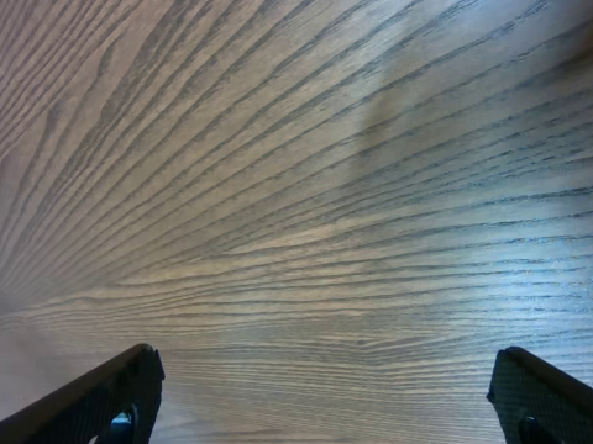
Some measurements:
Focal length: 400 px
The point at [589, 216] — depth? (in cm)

12.8

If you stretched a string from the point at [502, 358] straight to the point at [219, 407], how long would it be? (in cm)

32.4

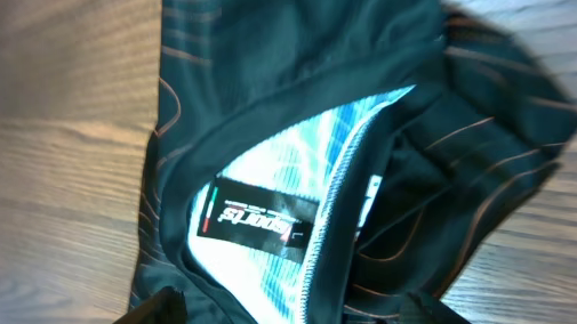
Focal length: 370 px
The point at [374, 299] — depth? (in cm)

17.8

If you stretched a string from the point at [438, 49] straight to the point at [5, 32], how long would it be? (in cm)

30.2

